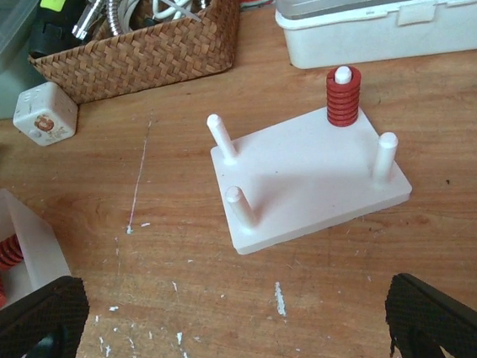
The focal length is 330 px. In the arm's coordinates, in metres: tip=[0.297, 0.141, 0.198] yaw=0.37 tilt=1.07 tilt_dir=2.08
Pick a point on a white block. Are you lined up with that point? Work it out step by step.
White block: at (302, 170)
Where the gripper would land if it went straight down: (299, 354)
Error right in the picture ≈ 0.019 m
Error up in the picture ≈ 0.152 m
Picture right, in the arm's axes = (cos(yaw), sin(yaw)) = (cos(0.37), sin(0.37)) = (0.932, 0.362)
Picture up, in the arm's axes = (-sin(yaw), cos(yaw)) = (-0.362, 0.932)
Move = error right × picture right + error up × picture up = 0.019 × (0.932, 0.362) + 0.152 × (-0.362, 0.932) = (-0.037, 0.149) m
New position = tip + move = (0.297, 0.141) + (-0.037, 0.149) = (0.260, 0.290) m
Length of the move = √((-0.037)² + 0.149²) = 0.154 m
Lined up (within 0.02 m)? 0.154 ≥ 0.02, so no
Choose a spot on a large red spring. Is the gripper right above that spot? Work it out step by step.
Large red spring: at (343, 95)
Where the gripper would land if it went straight down: (299, 354)
Error right in the picture ≈ 0.064 m
Error up in the picture ≈ 0.196 m
Picture right, in the arm's axes = (cos(yaw), sin(yaw)) = (cos(0.37), sin(0.37)) = (0.932, 0.362)
Picture up, in the arm's axes = (-sin(yaw), cos(yaw)) = (-0.362, 0.932)
Move = error right × picture right + error up × picture up = 0.064 × (0.932, 0.362) + 0.196 × (-0.362, 0.932) = (-0.011, 0.206) m
New position = tip + move = (0.297, 0.141) + (-0.011, 0.206) = (0.286, 0.347) m
Length of the move = √((-0.011)² + 0.206²) = 0.206 m
Lined up (within 0.02 m)? 0.206 ≥ 0.02, so no
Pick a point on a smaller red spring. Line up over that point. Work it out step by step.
Smaller red spring: at (6, 254)
Where the gripper would land if it went straight down: (299, 354)
Error right in the picture ≈ -0.290 m
Error up in the picture ≈ 0.092 m
Picture right, in the arm's axes = (cos(yaw), sin(yaw)) = (cos(0.37), sin(0.37)) = (0.932, 0.362)
Picture up, in the arm's axes = (-sin(yaw), cos(yaw)) = (-0.362, 0.932)
Move = error right × picture right + error up × picture up = -0.290 × (0.932, 0.362) + 0.092 × (-0.362, 0.932) = (-0.304, -0.019) m
New position = tip + move = (0.297, 0.141) + (-0.304, -0.019) = (-0.007, 0.122) m
Length of the move = √((-0.304)² + (-0.019)²) = 0.305 m
Lined up before moving (within 0.02 m)? 0.305 ≥ 0.02, so no
